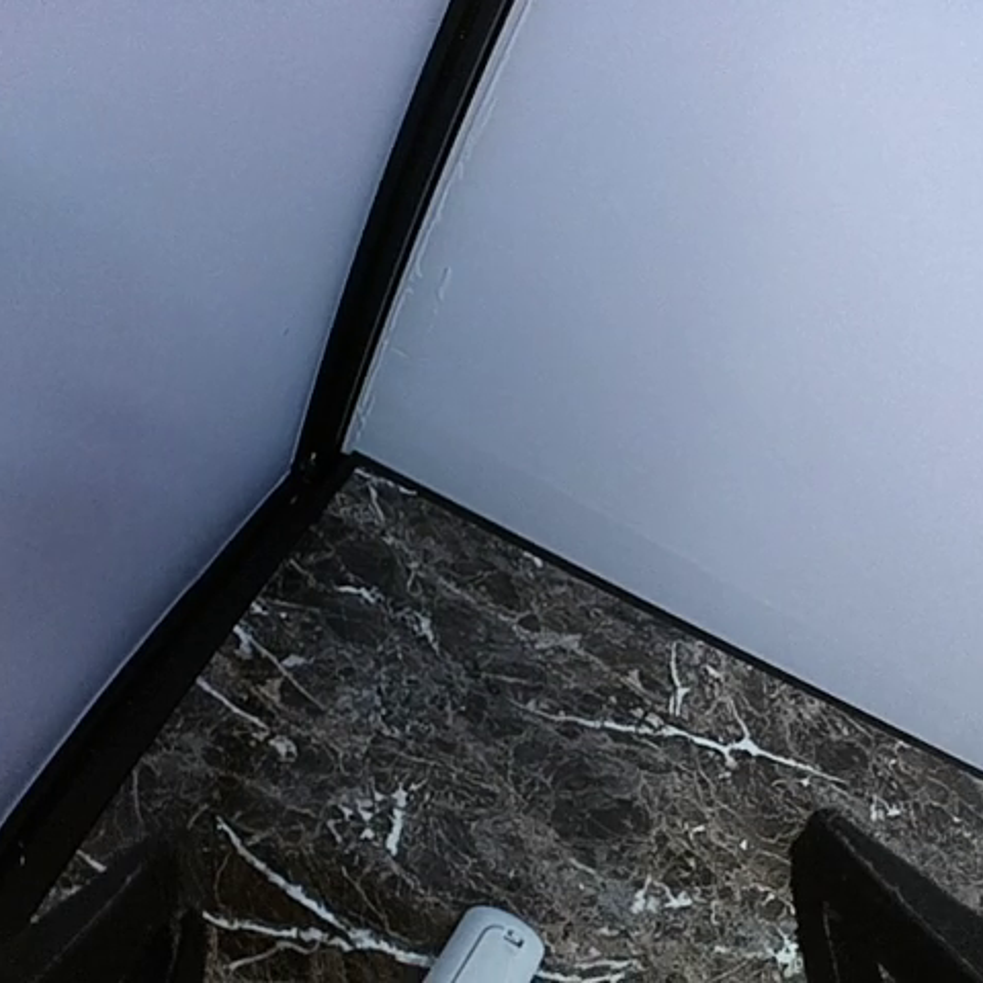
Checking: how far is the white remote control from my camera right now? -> Maybe 0.282 m.
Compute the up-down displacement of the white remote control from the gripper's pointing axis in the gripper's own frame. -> 0.221 m down.
